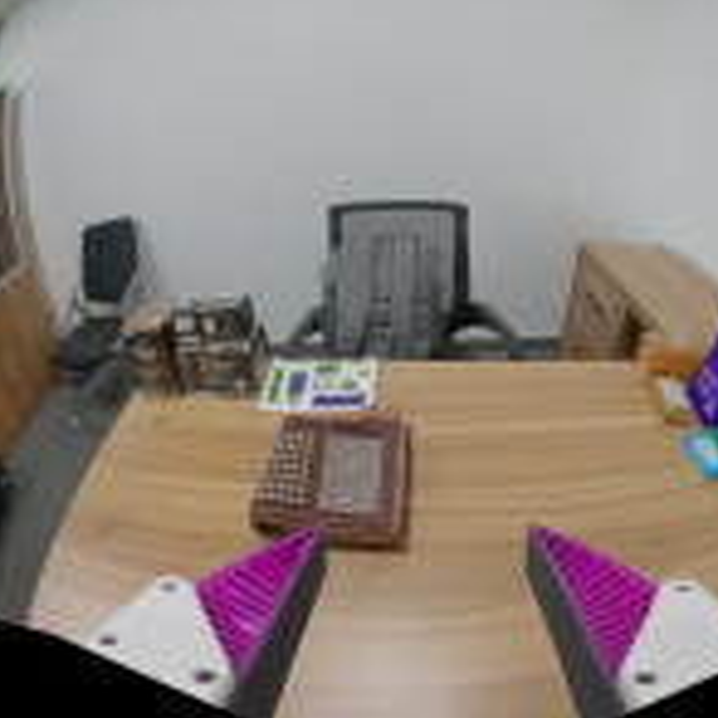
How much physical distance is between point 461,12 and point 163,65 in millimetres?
1247

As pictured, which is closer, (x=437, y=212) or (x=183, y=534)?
(x=183, y=534)

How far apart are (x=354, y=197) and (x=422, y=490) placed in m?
1.439

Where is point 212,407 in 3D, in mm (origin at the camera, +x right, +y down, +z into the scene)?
(-253, 80, 698)

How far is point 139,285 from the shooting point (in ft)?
5.704

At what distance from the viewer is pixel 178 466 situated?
1.939ft

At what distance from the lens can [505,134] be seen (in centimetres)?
149.2

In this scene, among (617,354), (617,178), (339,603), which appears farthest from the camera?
(617,178)

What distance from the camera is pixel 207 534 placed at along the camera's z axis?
0.491m

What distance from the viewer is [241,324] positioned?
653 mm

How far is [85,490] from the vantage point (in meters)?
0.545

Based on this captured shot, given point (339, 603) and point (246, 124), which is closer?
point (339, 603)

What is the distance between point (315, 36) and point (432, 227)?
972 millimetres

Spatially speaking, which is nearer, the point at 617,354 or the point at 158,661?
the point at 158,661

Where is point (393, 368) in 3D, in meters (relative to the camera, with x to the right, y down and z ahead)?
(0.060, 0.017, 0.756)

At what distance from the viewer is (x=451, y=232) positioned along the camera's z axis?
3.943ft

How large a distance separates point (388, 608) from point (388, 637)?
0.036 metres

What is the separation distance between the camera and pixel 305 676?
0.339 metres

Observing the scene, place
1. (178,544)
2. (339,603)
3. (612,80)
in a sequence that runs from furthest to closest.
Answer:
(612,80) → (178,544) → (339,603)

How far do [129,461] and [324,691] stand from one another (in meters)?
0.457

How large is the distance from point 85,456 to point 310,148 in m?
1.647

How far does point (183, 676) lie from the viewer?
6.2 cm

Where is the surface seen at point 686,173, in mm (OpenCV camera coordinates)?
(1225, -749, 1172)
